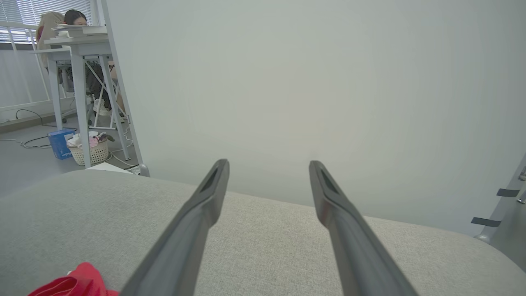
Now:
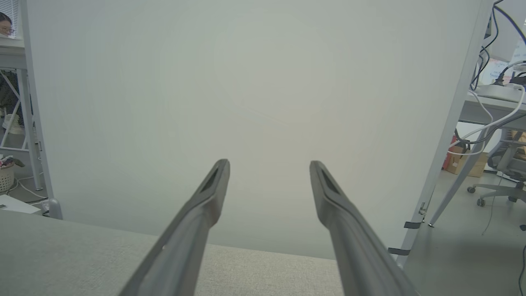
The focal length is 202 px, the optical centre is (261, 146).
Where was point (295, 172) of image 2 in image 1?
[366, 134]
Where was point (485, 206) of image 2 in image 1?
out of view
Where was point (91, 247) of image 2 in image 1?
[183, 199]
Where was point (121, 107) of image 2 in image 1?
[190, 79]
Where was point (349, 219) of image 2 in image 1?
on the gripper
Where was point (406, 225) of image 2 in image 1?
[499, 192]
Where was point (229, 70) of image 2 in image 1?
[292, 27]
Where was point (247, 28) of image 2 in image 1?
out of view
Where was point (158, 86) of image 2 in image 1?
[222, 54]
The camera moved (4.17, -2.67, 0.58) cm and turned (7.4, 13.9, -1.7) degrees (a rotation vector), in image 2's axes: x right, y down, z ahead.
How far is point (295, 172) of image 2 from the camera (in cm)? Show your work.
Match in image 1: (366, 134)
Lens distortion: small
Corrected for the turn = (366, 134) rotated by (-7.4, -13.9, 1.7) degrees = (310, 162)
Disparity in x = 310 - 295 = 15 px
Pixels from centre = 310 - 261 = 49 px
Depth = (focal length · move right - pixels from centre · move ahead) / disparity = (202 · 4.17 - 49 · 0.58) / 15 = (842.34 - 28.42) / 15 = 813.92 / 15 = 54.3 cm
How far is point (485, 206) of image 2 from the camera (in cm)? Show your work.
Match in image 1: out of view, so can't triangulate
Estimated depth ≈ 175.0 cm
